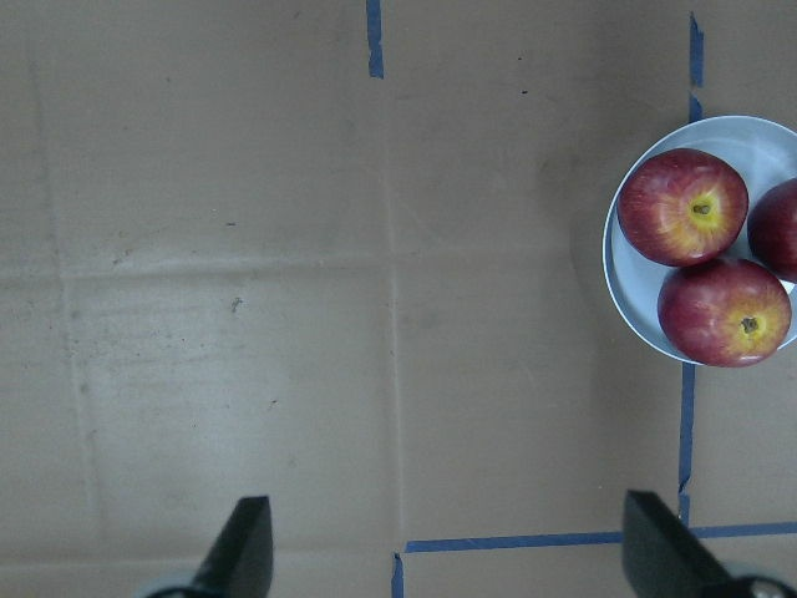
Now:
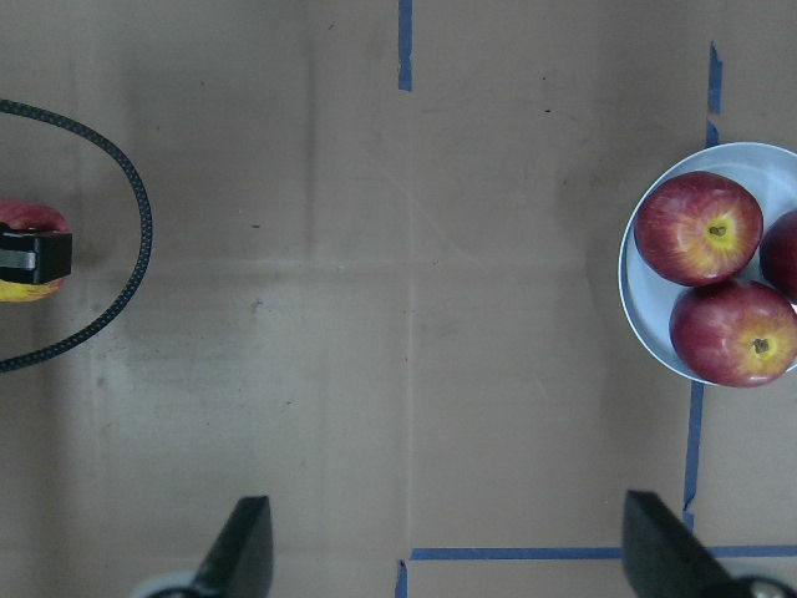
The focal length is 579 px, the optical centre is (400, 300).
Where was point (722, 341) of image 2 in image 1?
[710, 322]
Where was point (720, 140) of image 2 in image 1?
[704, 114]
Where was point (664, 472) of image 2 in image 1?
[658, 455]
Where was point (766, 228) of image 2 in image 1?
[752, 204]
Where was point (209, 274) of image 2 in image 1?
[187, 275]
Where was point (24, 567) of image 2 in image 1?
[19, 575]
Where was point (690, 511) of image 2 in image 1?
[685, 492]
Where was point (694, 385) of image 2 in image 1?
[684, 367]
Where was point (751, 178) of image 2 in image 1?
[736, 153]
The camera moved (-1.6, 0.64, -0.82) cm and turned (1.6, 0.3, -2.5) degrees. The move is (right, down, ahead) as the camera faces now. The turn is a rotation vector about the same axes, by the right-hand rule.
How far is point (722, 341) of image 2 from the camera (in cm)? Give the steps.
Same point in image 1: (710, 322)
Lens distortion: small
With the camera's turn undone = (710, 322) rotated by (-1.6, -0.3, 2.5) degrees = (705, 352)
Parallax in x = 705 − 722 = -17 px
Pixels from centre = 705 − 400 = 305 px
Depth = (focal length × move right − pixels from centre × move ahead) ÷ parallax = (579 × (-1.6) − 305 × (-0.82)) ÷ (-17) = (-926.4 − (-250.1)) ÷ (-17) = -676.3 ÷ (-17) = 39.8 cm
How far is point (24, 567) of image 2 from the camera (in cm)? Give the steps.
Same point in image 1: (19, 575)
Lens distortion: small
With the camera's turn undone = (19, 575) rotated by (-1.6, -0.3, 2.5) degrees = (-3, 579)
Parallax in x = -3 − 24 = -27 px
Pixels from centre = -3 − 400 = -403 px
Depth = (focal length × move right − pixels from centre × move ahead) ÷ parallax = (579 × (-1.6) − (-403) × (-0.82)) ÷ (-27) = (-926.4 − 330.46) ÷ (-27) = -1256.86 ÷ (-27) = 46.6 cm
